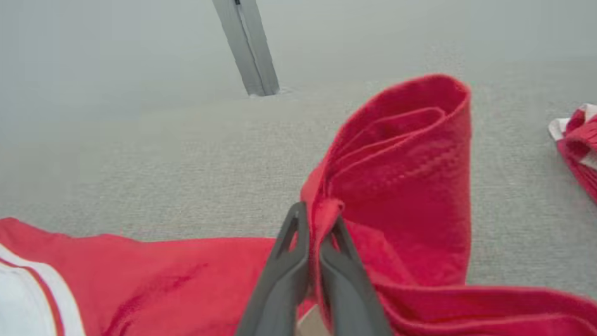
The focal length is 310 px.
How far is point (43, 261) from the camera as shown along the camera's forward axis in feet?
0.665

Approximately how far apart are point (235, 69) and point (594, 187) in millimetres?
630

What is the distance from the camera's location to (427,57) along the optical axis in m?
0.632

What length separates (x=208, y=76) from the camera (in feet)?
2.280

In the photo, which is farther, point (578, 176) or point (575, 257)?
point (578, 176)

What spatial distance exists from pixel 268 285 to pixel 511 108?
28.8 centimetres

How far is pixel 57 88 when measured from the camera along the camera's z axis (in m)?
0.736

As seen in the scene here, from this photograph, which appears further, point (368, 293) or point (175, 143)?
point (175, 143)

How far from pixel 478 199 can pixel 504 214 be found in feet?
0.057

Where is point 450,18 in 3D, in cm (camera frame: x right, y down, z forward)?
(27.9, -27.6, 58.3)

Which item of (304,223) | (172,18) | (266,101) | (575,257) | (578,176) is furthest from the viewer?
(172,18)

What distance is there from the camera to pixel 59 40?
66.3 cm

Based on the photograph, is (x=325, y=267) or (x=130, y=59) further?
(x=130, y=59)

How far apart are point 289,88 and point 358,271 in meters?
0.658

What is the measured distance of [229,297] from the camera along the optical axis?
17.0 centimetres

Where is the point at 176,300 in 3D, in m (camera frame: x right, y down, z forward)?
(-0.069, 0.075, 0.173)

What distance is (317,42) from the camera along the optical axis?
632mm

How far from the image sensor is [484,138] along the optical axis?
0.244 meters

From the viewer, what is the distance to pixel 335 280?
0.073m

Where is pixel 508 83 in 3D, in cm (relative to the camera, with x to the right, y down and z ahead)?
(20.6, -8.3, 30.7)

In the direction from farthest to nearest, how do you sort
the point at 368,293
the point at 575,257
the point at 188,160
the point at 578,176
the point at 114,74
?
the point at 114,74, the point at 188,160, the point at 578,176, the point at 575,257, the point at 368,293

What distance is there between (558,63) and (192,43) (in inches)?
23.83

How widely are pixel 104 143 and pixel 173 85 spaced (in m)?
0.371
